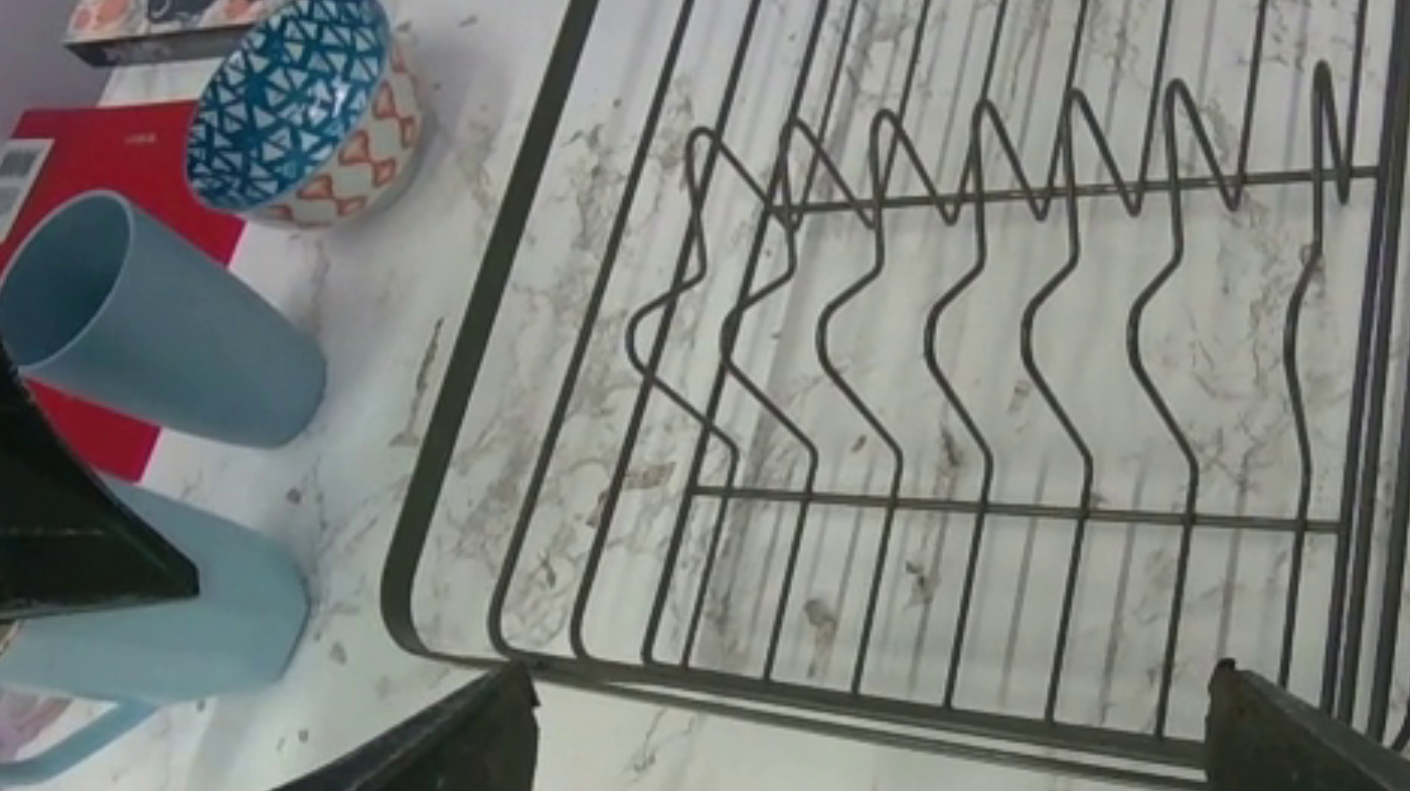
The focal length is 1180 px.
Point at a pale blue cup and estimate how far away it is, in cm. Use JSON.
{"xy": [119, 315], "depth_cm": 42.7}
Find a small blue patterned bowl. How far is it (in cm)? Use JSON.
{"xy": [306, 125], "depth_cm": 55.9}
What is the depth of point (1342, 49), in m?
0.380
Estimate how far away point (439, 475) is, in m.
0.475
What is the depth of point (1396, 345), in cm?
34.0
